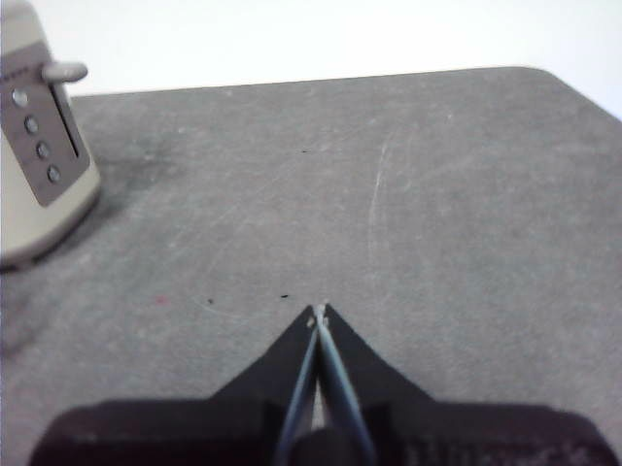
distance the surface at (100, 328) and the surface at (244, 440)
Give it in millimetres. Straight line: 282 mm.
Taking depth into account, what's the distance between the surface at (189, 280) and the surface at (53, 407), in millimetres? About 116 mm.
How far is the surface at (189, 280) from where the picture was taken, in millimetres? The depth is 331 mm.
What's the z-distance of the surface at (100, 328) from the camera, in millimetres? I'd say 296 mm.
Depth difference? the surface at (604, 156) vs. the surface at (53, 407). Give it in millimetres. The surface at (604, 156) is farther by 194 mm.
